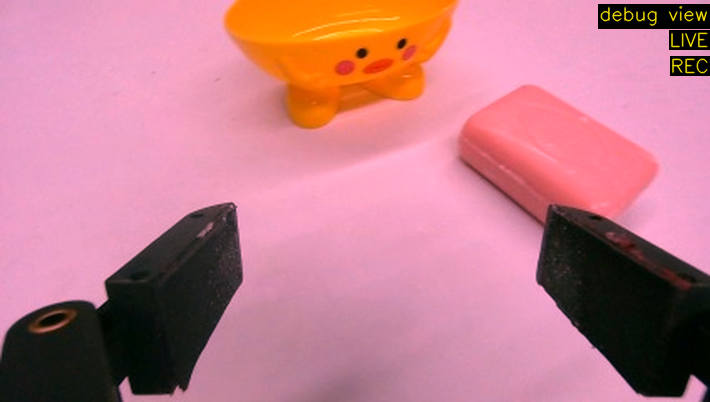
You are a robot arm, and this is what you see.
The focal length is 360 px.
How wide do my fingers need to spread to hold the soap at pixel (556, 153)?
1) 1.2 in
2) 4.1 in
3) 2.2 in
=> 3) 2.2 in
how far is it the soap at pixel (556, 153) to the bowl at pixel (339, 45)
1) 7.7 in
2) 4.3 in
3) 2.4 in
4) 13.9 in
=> 2) 4.3 in
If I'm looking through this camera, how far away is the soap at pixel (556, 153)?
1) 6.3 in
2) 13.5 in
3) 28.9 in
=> 1) 6.3 in
